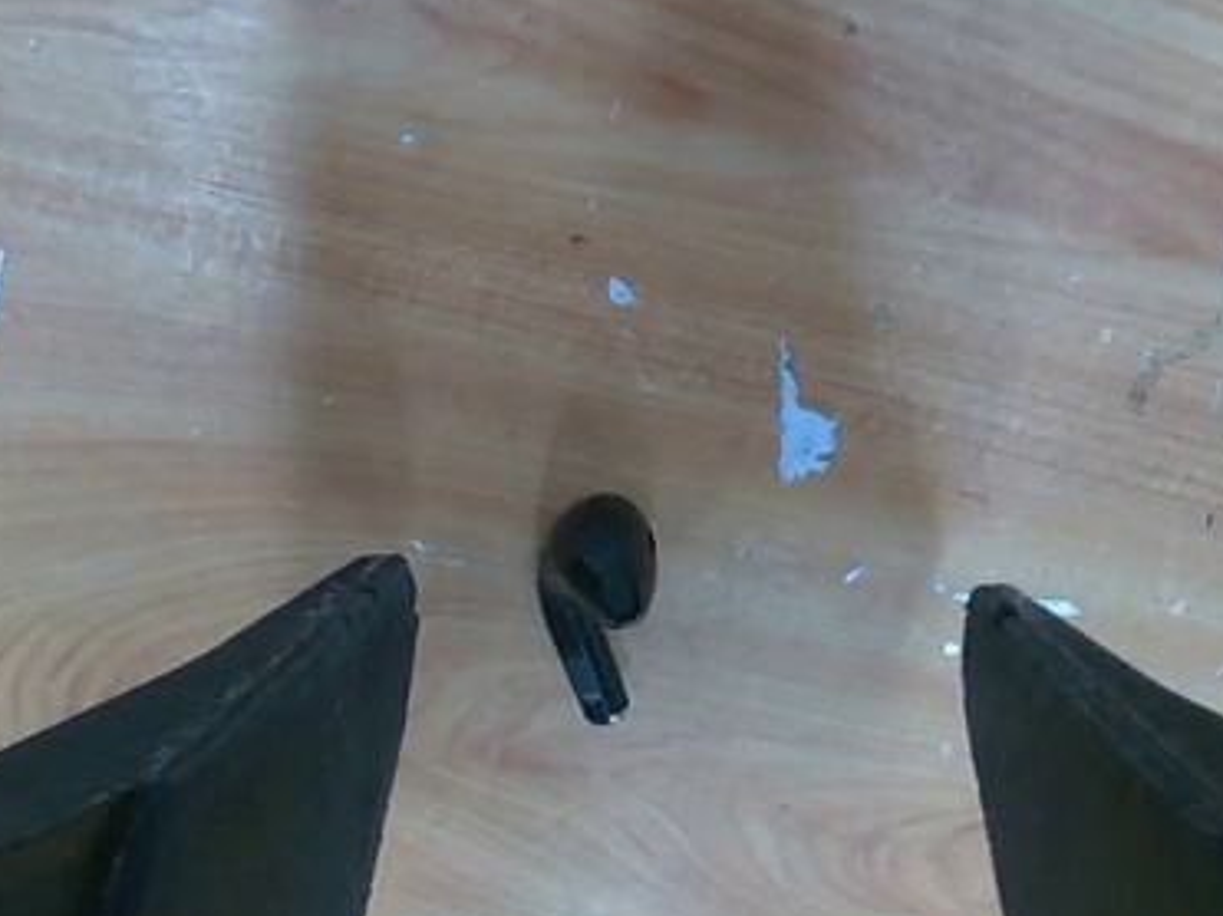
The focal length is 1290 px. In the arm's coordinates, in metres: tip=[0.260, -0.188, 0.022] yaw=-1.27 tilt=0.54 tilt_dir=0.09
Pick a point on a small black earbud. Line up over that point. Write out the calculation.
Small black earbud: at (601, 548)
Spot straight below the gripper: (667, 564)
Gap right in the picture ≈ -0.008 m
Gap up in the picture ≈ 0.008 m
Picture right, in the arm's axes = (cos(yaw), sin(yaw)) = (cos(-1.27), sin(-1.27)) = (0.296, -0.955)
Picture up, in the arm's axes = (-sin(yaw), cos(yaw)) = (0.955, 0.296)
Move = gap right × picture right + gap up × picture up = -0.008 × (0.296, -0.955) + 0.008 × (0.955, 0.296) = (0.005, 0.010) m
New position = tip + move = (0.260, -0.188) + (0.005, 0.010) = (0.265, -0.178) m
Length of the move = √(0.005² + 0.010²) = 0.011 m
Already lined up (within 0.02 m)? 0.011 < 0.02, so yes
